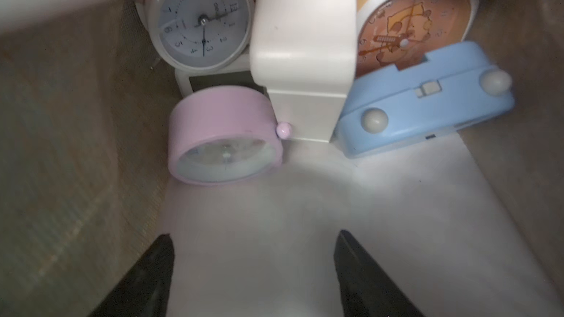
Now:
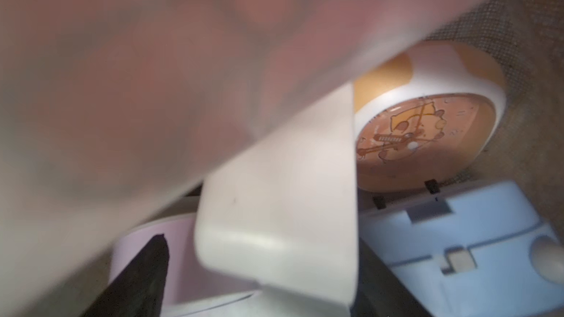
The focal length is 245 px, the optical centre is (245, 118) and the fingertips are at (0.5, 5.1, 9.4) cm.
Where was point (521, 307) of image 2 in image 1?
[470, 113]
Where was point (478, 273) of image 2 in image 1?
[443, 94]
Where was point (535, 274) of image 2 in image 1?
[482, 91]
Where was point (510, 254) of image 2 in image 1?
[466, 80]
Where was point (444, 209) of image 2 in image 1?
[422, 59]
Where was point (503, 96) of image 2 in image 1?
out of view
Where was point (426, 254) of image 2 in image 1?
[407, 87]
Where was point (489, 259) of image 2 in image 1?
[451, 84]
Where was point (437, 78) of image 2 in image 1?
out of view
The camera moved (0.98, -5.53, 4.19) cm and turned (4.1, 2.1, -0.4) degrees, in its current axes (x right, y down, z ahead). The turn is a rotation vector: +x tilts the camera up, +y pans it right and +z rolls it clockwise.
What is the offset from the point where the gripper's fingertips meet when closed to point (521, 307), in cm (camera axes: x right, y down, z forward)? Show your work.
In image 1: (470, 113)
Lens distortion: small
With the camera's turn undone = (470, 113) rotated by (-4.1, -2.1, 0.4) degrees = (454, 132)
Disparity in y = 132 - 307 = -175 px
Pixels from centre = 132 - 118 = 14 px
Depth = (focal length * move down - pixels from centre * move ahead) / disparity = (245 * (-5.53) - 14 * 4.19) / (-175) = (-1354.85 - 58.66) / (-175) = -1413.51 / (-175) = 8.1 cm
Right of the camera ~ 9.1 cm
Down from the camera ~ 5.8 cm
Offset = (right, down, depth) - fingertips = (9.1, 5.8, 8.1) - (0.5, 5.1, 9.4) = (8.6, 0.7, -1.3) cm
If I closed now, would that point be between the fingertips? no
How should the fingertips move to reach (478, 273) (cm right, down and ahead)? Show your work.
In image 1: (443, 94)
Lens distortion: small
With the camera's turn undone = (443, 94) rotated by (-4.1, -2.1, 0.4) degrees = (428, 113)
Disparity in y = 113 - 273 = -160 px
Pixels from centre = 113 - 118 = -5 px
Depth = (focal length * move down - pixels from centre * move ahead) / disparity = (245 * (-5.53) - (-5) * 4.19) / (-160) = (-1354.85 - (-20.95)) / (-160) = -1333.9 / (-160) = 8.3 cm
Right of the camera ~ 8.0 cm
Down from the camera ~ 4.9 cm
Offset = (right, down, depth) - fingertips = (8.0, 4.9, 8.3) - (0.5, 5.1, 9.4) = (7.5, -0.2, -1.1) cm
If I closed now, would that point be between the fingertips? no
